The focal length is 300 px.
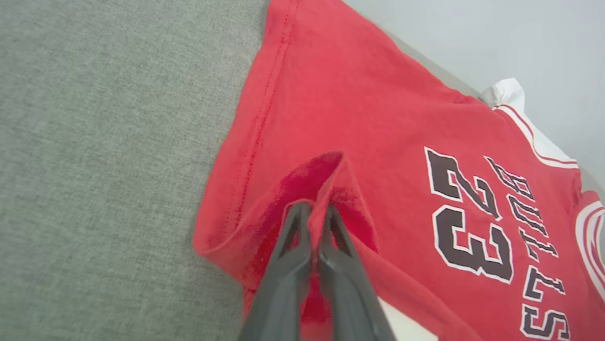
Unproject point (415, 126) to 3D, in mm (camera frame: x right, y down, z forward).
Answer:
(85, -33, 228)

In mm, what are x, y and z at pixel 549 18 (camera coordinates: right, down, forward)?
(387, -239, 465)

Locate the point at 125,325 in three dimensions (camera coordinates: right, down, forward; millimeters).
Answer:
(-61, 54, 100)

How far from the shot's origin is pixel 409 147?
0.215 m

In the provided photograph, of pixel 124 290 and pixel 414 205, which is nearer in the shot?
pixel 124 290

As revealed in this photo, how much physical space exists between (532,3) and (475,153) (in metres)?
0.360

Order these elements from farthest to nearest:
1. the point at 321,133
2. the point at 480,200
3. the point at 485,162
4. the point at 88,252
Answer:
the point at 485,162
the point at 480,200
the point at 321,133
the point at 88,252

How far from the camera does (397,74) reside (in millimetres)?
241

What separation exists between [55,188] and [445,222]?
0.207 meters

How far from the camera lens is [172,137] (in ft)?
0.444

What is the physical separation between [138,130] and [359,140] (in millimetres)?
123

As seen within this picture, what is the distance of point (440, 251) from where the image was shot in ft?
0.601

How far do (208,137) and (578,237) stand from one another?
376mm

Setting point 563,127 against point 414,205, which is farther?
point 563,127

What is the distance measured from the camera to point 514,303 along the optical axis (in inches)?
7.92

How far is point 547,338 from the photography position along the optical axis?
20.6 cm

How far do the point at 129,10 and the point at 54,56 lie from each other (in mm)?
48

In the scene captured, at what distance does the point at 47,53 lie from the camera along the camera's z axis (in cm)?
12.6

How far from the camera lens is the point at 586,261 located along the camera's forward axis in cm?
28.7

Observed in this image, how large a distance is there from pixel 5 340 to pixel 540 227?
0.356m

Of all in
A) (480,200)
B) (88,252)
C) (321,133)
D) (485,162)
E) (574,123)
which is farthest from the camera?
(574,123)

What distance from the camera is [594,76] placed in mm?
541

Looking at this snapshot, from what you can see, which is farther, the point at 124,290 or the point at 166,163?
the point at 166,163
